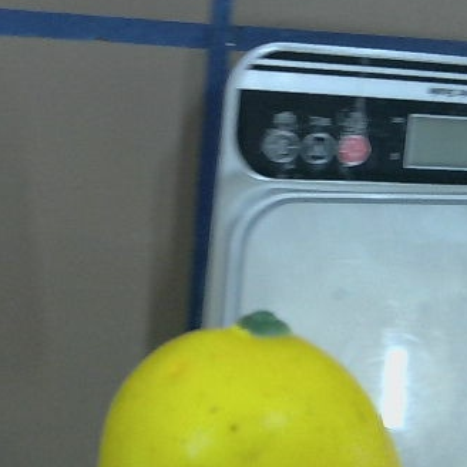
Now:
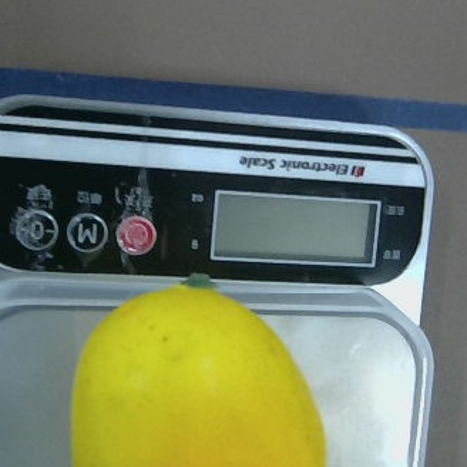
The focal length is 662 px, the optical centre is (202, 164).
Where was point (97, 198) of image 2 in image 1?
[326, 121]
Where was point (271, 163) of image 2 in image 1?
[451, 92]
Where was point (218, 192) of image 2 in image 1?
[412, 115]
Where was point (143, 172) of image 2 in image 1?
[360, 101]
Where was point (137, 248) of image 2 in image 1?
[354, 160]
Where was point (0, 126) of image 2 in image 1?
[258, 66]
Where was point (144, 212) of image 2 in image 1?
[360, 132]
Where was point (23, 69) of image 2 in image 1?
[257, 26]
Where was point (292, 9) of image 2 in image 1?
out of view
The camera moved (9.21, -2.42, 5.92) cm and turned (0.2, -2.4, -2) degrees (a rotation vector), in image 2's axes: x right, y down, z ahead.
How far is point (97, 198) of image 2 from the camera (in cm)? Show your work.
Same point in image 1: (326, 121)
Lens distortion: small
With the camera's turn undone = (326, 121) rotated by (-0.2, 2.4, 2) degrees = (356, 128)
Shift in x = 356 - 97 = 259 px
Pixels from centre = 356 - 202 = 154 px
Depth = (focal length * move right - pixels from centre * move ahead) / shift = (662 * 9.21 - 154 * 5.92) / 259 = (6097.02 - 911.68) / 259 = 5185.34 / 259 = 20.0 cm
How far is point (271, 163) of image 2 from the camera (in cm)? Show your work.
Same point in image 1: (451, 92)
Lens distortion: small
With the camera's turn undone = (451, 92) rotated by (-0.2, 2.4, 2) degrees = (485, 103)
Shift in x = 485 - 271 = 214 px
Pixels from centre = 485 - 202 = 283 px
Depth = (focal length * move right - pixels from centre * move ahead) / shift = (662 * 9.21 - 283 * 5.92) / 214 = (6097.02 - 1675.36) / 214 = 4421.66 / 214 = 20.7 cm
